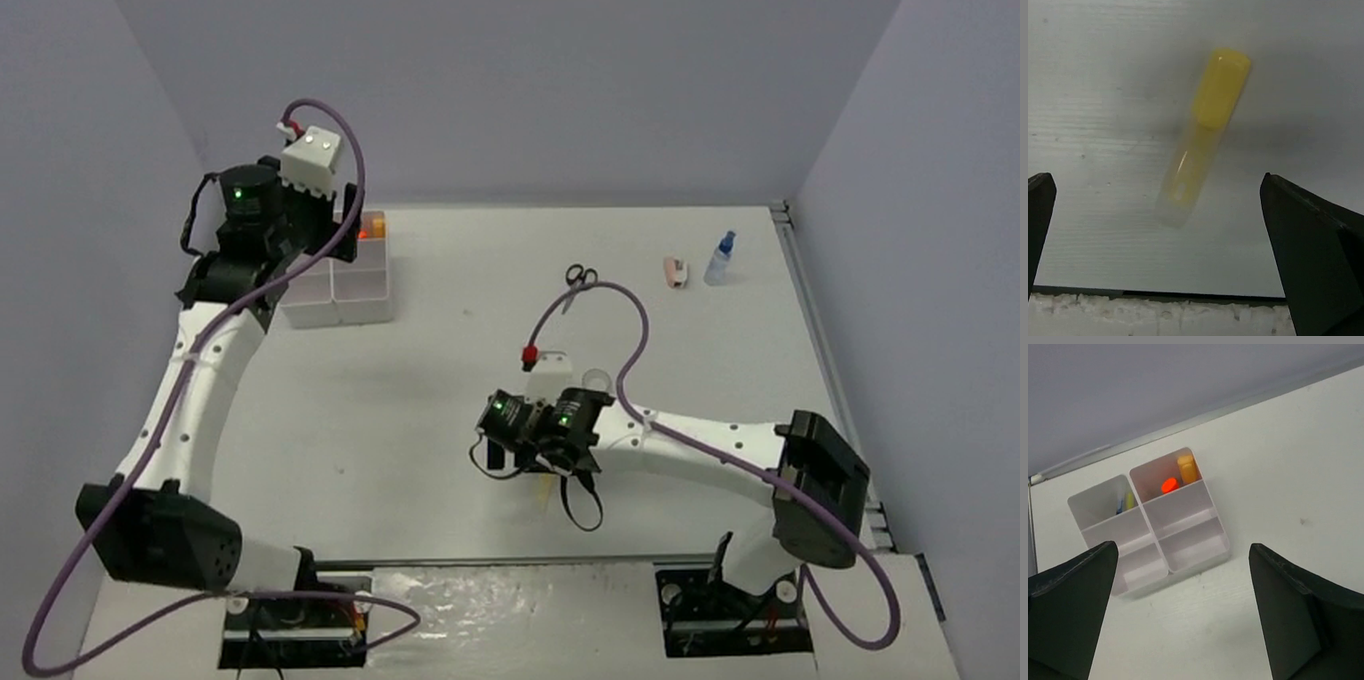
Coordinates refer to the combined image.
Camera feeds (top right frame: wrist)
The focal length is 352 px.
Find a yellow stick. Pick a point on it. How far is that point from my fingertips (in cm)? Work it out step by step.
Where the fingertips would meet: at (1155, 184), depth ≈ 14.9 cm
Yellow stick: at (1203, 136), depth ≈ 22.0 cm
Ahead = object depth - fingertip depth = 22.0 - 14.9 = 7.1 cm
Right of the fingertips ≈ 3.0 cm
Down from the fingertips ≈ -2.0 cm
Straight-line distance = √(ahead² + right² + down²) = √(7.1² + 3.0² + (-2.0)²) = 8.0 cm
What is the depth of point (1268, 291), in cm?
25.3
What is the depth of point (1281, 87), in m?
0.211
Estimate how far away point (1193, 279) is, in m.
0.255
